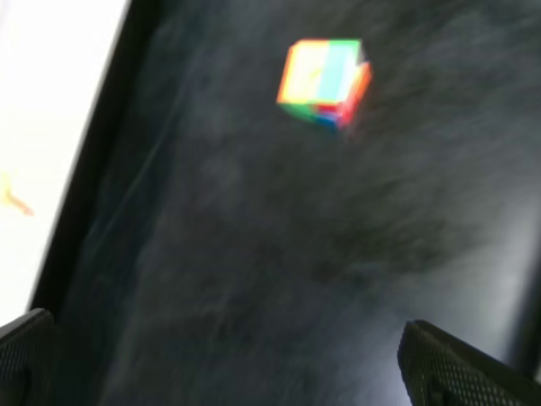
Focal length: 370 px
**Question:** Where's the two-by-two puzzle cube relative to the claw, left or right?
**Answer:** right

**Question:** How far does the hand need to go straight ahead to be even with the two-by-two puzzle cube?
**Answer:** 9.0 inches

**Question:** Quick one: in the hand's frame, is the two-by-two puzzle cube up or down from the tool line, and how far?
**Answer:** 1.2 inches up

